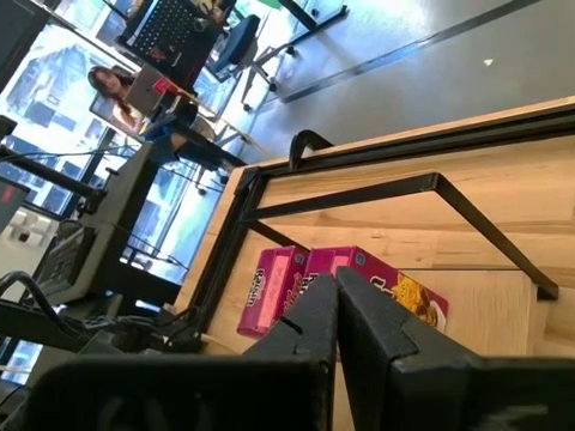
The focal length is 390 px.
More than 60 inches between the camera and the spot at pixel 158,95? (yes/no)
Yes
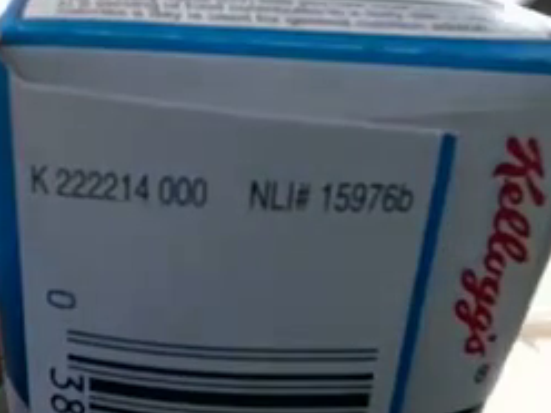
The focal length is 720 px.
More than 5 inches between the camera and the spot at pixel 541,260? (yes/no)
No
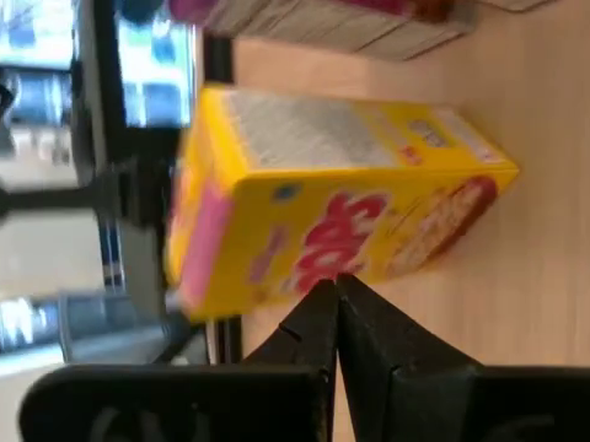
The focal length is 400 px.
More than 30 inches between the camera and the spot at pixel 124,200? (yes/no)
No
